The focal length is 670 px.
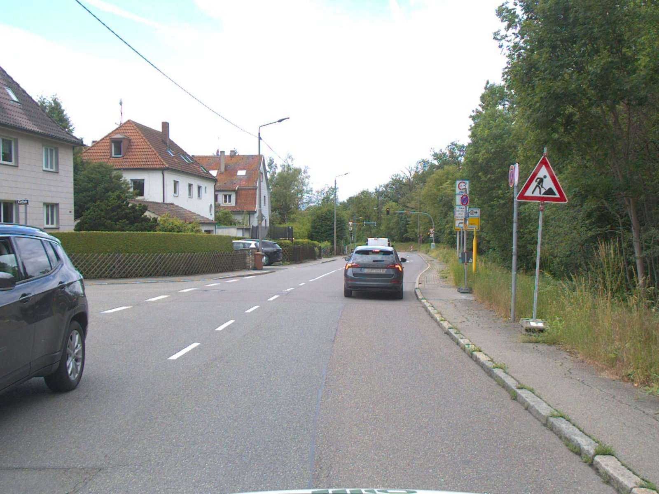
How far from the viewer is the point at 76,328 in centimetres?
681

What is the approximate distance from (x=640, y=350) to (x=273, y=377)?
13.4 ft

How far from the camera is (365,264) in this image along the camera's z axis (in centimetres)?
1823

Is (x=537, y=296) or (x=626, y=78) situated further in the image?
(x=626, y=78)

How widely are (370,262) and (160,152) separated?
39.0 metres

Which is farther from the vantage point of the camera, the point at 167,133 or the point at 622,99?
the point at 167,133

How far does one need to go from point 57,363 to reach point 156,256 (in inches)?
860

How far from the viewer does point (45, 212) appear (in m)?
34.0

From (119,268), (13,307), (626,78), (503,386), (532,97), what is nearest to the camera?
(13,307)

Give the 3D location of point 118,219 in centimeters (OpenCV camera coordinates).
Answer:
(-1081, -133, 3395)

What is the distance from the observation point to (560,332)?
1008 cm

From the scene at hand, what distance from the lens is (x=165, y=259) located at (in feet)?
92.4

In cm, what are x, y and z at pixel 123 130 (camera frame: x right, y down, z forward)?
(-1683, -908, 5436)

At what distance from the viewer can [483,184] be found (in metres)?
45.5

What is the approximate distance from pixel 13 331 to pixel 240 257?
28904 mm

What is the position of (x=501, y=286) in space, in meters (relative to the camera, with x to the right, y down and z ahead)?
(3.87, 0.85, 14.99)

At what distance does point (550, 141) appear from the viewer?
58.3ft

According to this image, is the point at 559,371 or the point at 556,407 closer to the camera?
the point at 556,407

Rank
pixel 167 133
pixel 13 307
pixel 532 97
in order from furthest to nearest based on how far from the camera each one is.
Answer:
1. pixel 167 133
2. pixel 532 97
3. pixel 13 307

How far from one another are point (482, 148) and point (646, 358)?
37422 mm

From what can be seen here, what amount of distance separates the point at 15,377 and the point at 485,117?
44.4 meters

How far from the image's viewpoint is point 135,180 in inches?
2046

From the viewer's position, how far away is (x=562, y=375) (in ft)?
25.0
